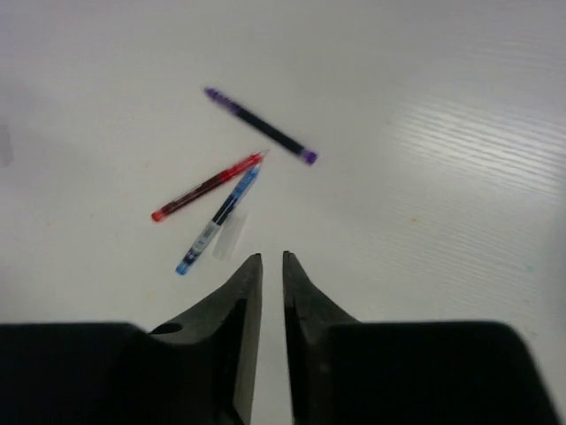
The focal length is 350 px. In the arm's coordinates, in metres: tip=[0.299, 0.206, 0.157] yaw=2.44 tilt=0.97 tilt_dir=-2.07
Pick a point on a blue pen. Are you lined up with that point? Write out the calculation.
Blue pen: at (209, 232)
Where the gripper would land, going straight down: (325, 249)
Error right in the picture ~ -0.097 m
Error up in the picture ~ 0.015 m
Picture right, in the arm's axes = (cos(yaw), sin(yaw)) = (cos(2.44), sin(2.44)) = (-0.764, 0.645)
Picture up, in the arm's axes = (-sin(yaw), cos(yaw)) = (-0.645, -0.764)
Move = error right * picture right + error up * picture up = -0.097 * (-0.764, 0.645) + 0.015 * (-0.645, -0.764) = (0.064, -0.074) m
Target = tip + move = (0.299, 0.206) + (0.064, -0.074) = (0.363, 0.132) m
Length of the move = sqrt(0.064**2 + (-0.074)**2) = 0.098 m
Lined up (within 0.02 m)? 0.098 >= 0.02, so no
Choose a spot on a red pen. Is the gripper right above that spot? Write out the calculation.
Red pen: at (225, 176)
Where the gripper would land, going straight down: (325, 249)
Error right in the picture ~ -0.081 m
Error up in the picture ~ 0.060 m
Picture right, in the arm's axes = (cos(yaw), sin(yaw)) = (cos(2.44), sin(2.44)) = (-0.764, 0.645)
Picture up, in the arm's axes = (-sin(yaw), cos(yaw)) = (-0.645, -0.764)
Move = error right * picture right + error up * picture up = -0.081 * (-0.764, 0.645) + 0.060 * (-0.645, -0.764) = (0.023, -0.098) m
Target = tip + move = (0.299, 0.206) + (0.023, -0.098) = (0.322, 0.108) m
Length of the move = sqrt(0.023**2 + (-0.098)**2) = 0.101 m
Lined up (within 0.02 m)? 0.101 >= 0.02, so no
